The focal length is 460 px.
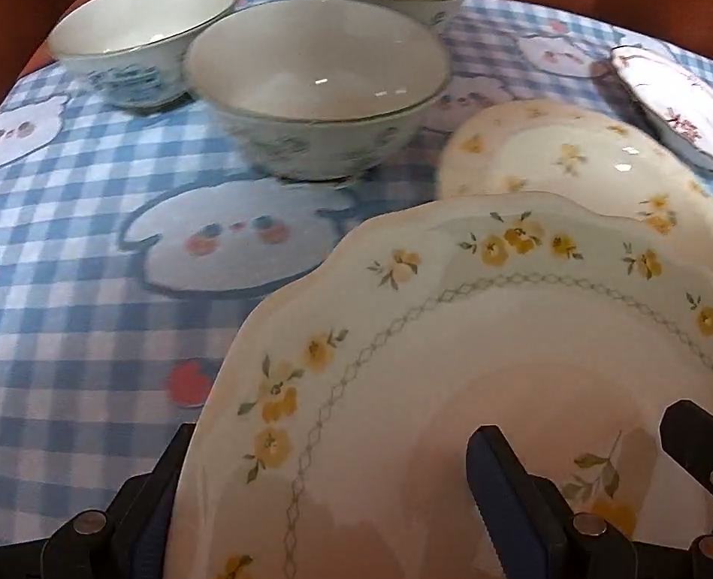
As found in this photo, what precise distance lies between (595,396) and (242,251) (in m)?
0.166

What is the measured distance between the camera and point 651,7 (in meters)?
0.408

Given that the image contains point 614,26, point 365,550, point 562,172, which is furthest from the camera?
point 614,26

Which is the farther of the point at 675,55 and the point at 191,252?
the point at 675,55

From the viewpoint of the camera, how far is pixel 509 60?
13.59 inches

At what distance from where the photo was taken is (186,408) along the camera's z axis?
17.5cm

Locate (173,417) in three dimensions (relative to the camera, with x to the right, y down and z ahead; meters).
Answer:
(-0.074, 0.051, 0.172)

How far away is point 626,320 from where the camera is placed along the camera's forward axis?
0.145m

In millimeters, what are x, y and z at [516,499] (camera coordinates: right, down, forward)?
(32, 41, 82)

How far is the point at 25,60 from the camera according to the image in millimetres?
352

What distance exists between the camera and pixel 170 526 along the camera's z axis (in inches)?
3.10

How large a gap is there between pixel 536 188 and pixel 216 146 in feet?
0.607

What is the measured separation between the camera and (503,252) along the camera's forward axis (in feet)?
0.472

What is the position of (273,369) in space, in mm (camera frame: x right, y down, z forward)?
(-19, 19, 107)

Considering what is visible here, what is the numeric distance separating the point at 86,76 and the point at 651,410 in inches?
12.27

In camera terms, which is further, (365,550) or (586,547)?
(365,550)

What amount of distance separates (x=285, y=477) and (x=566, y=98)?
35.0 cm

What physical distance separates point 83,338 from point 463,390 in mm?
166

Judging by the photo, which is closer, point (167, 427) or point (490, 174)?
point (167, 427)

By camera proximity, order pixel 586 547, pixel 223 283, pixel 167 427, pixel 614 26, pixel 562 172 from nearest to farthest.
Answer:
1. pixel 586 547
2. pixel 167 427
3. pixel 223 283
4. pixel 562 172
5. pixel 614 26

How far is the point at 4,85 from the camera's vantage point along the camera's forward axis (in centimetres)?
34.7

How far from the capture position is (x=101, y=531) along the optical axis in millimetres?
65
